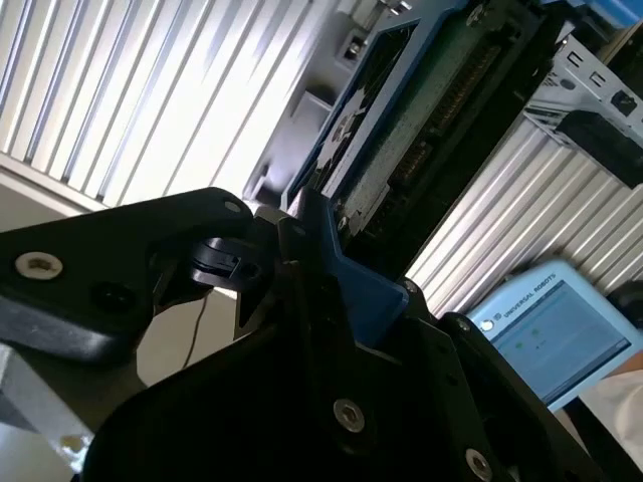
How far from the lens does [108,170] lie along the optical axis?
1.439 ft

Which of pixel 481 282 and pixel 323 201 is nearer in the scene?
pixel 323 201

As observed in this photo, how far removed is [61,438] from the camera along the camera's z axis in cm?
6.0

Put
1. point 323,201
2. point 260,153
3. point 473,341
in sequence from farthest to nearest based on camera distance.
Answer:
point 260,153 → point 323,201 → point 473,341

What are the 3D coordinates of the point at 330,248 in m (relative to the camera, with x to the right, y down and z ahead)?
(0.003, 0.002, 0.117)

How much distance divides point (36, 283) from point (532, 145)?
49.5 cm

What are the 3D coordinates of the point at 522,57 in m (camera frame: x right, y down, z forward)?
(0.054, -0.049, 0.105)

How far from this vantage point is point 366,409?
0.067m

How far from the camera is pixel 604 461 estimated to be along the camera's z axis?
2.822 feet

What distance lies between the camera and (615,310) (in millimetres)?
517

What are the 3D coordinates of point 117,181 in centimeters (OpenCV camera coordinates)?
(-22.9, -6.7, 44.3)

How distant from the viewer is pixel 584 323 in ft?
1.707

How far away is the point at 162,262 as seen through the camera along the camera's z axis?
90 mm

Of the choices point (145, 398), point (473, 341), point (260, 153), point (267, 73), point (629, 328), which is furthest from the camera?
point (629, 328)

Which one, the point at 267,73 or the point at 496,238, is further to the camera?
the point at 496,238

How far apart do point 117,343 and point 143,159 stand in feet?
1.373

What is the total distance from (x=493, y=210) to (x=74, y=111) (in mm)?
482

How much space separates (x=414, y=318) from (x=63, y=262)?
81 mm

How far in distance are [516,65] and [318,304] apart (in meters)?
0.083

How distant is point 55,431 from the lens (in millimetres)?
61

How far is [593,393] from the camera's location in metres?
0.817

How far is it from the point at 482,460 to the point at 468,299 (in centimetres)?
49.4

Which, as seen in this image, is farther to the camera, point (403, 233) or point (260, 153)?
point (260, 153)
